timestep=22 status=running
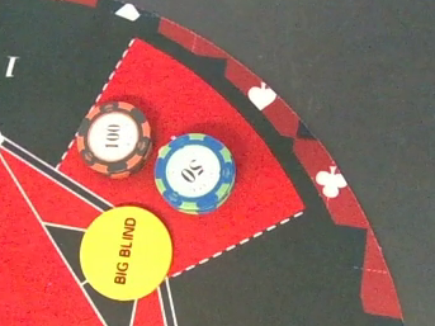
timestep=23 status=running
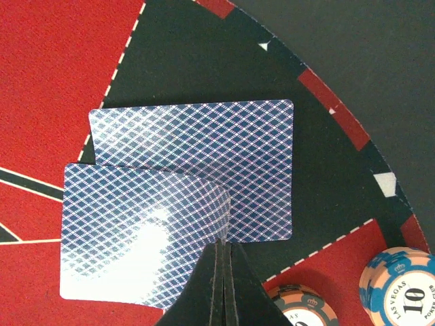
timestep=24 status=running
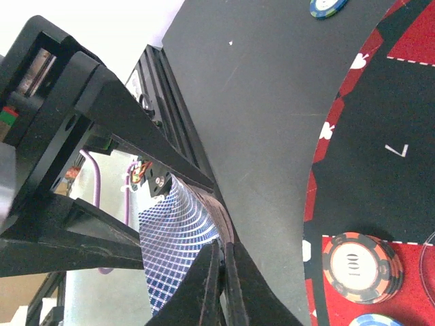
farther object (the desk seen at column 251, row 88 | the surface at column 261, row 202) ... desk seen at column 251, row 88
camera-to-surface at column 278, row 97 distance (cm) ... 26.8
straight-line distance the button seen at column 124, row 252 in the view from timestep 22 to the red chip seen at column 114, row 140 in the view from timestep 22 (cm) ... 6.0
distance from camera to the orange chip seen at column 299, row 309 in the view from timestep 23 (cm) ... 11.5
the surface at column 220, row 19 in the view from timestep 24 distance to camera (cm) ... 40.0
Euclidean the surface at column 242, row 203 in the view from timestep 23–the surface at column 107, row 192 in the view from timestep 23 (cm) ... 5.8
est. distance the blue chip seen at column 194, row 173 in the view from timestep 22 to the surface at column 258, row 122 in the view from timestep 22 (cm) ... 4.7
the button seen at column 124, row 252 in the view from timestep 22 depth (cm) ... 24.9
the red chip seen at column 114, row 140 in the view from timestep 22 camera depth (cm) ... 26.2
